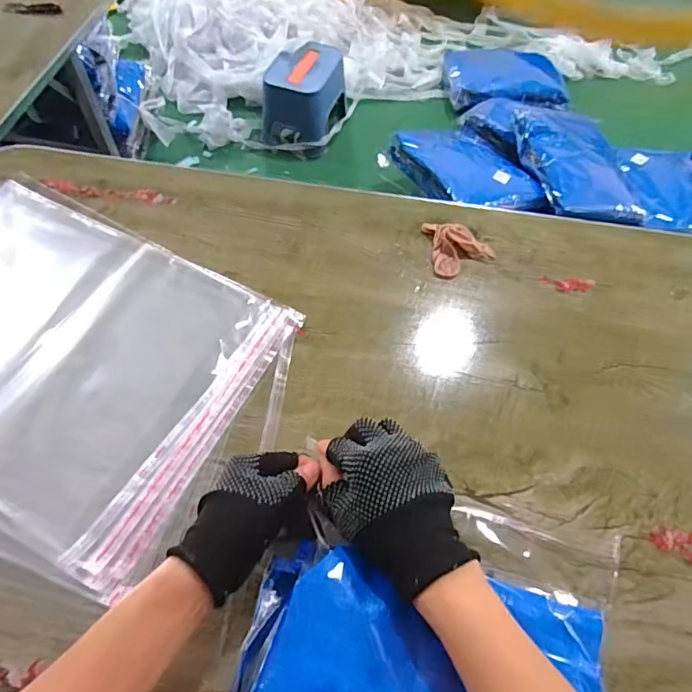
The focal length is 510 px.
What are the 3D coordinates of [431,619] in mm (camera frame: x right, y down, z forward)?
(54, 171, 328)

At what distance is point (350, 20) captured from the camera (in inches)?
61.79

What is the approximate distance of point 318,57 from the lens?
4.348 feet

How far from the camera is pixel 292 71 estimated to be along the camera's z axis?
1300 millimetres

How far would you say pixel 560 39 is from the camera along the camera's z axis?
166.5cm

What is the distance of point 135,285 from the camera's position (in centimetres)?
57.1

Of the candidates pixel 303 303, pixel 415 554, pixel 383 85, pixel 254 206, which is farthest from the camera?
pixel 383 85

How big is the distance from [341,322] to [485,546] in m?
0.258

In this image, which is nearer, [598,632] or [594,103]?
[598,632]

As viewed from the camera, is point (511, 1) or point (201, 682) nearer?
point (201, 682)

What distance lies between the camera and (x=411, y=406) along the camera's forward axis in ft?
1.673

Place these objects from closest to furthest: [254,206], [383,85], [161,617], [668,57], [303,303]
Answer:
1. [161,617]
2. [303,303]
3. [254,206]
4. [383,85]
5. [668,57]

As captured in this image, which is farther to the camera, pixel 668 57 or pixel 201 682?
pixel 668 57

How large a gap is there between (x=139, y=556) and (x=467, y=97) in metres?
1.448

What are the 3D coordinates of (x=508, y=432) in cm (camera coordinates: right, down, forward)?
(15.7, 8.3, 50.1)

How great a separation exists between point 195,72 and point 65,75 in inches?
21.92

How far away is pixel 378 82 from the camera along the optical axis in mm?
1528

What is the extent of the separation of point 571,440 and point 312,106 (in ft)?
3.489

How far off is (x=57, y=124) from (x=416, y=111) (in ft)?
3.153

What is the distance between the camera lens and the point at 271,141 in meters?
1.392

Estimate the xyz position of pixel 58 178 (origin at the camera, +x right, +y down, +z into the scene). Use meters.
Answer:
(-0.377, -0.220, 0.664)

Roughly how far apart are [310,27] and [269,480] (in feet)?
4.905

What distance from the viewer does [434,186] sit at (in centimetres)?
113.4
